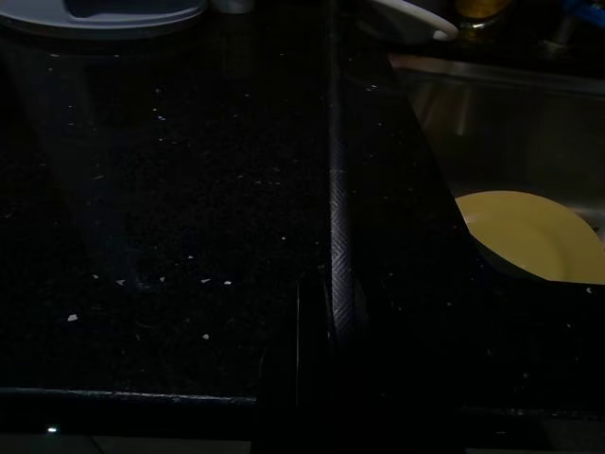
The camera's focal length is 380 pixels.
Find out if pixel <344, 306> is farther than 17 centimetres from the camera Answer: no
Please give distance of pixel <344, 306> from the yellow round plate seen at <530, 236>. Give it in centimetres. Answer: ~41.4 centimetres
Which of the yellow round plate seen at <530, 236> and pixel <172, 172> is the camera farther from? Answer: the yellow round plate seen at <530, 236>
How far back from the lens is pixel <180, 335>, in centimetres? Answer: ~12.3 centimetres
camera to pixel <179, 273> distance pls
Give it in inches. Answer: ~5.6 inches
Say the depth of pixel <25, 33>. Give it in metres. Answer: ~0.371 metres
